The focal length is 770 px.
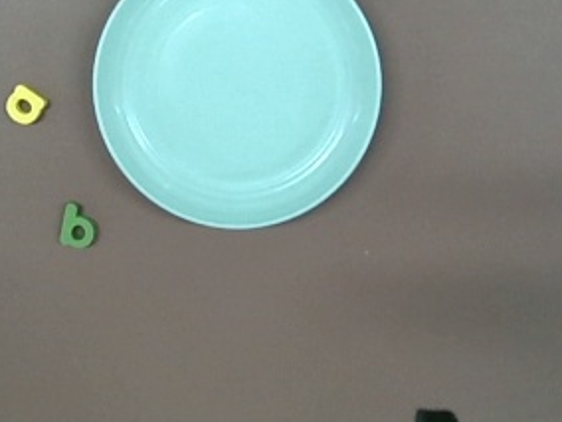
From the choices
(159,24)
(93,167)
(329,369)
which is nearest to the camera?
(159,24)

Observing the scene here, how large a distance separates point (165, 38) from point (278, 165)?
121 mm

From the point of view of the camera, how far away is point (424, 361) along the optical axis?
60.1cm

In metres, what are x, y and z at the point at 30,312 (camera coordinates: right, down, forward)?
(-0.193, 0.077, 0.589)

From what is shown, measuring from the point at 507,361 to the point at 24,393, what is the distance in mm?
375

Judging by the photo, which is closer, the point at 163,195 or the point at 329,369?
the point at 163,195

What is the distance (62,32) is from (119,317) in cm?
21.9

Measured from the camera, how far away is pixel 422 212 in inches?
22.51

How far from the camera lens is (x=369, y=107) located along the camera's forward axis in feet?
1.745

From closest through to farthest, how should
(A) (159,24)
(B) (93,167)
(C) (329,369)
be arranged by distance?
1. (A) (159,24)
2. (B) (93,167)
3. (C) (329,369)

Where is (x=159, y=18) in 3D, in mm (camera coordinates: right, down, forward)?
(-85, -134, 524)

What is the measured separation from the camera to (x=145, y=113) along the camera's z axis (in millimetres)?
541

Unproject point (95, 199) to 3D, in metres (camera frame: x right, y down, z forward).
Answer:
(-0.138, -0.009, 0.567)

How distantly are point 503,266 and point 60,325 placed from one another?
33.9cm

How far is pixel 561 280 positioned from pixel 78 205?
1.196 feet

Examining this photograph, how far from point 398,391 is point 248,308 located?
0.134m

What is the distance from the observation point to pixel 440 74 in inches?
21.51

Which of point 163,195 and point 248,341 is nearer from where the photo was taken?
point 163,195

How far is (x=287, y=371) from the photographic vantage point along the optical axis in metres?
0.603

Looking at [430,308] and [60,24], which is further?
[430,308]

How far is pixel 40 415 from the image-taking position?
61.0 cm

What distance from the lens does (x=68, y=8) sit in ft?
1.742

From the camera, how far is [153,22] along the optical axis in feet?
1.718
